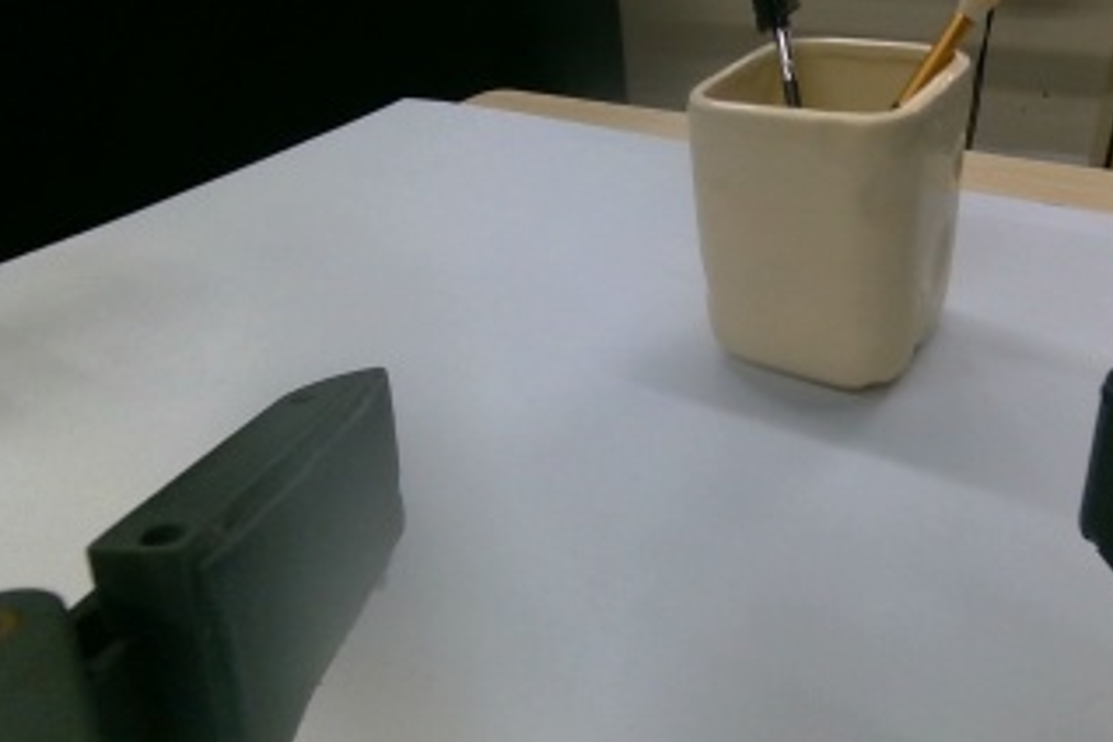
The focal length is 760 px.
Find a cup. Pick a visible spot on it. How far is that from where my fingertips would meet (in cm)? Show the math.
Where the fingertips would meet: at (734, 405), depth ~ 11.2 cm
Cup: at (827, 208), depth ~ 24.4 cm
Forward = object depth - fingertip depth = 24.4 - 11.2 = 13.2 cm
Right of the fingertips ~ 4.1 cm
Down from the fingertips ~ -5.4 cm
Straight-line distance = sqrt(forward**2 + right**2 + down**2) = sqrt(13.2**2 + 4.1**2 + (-5.4)**2) = 14.8 cm
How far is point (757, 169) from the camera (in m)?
0.25
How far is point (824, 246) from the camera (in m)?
0.25
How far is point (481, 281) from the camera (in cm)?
39.8
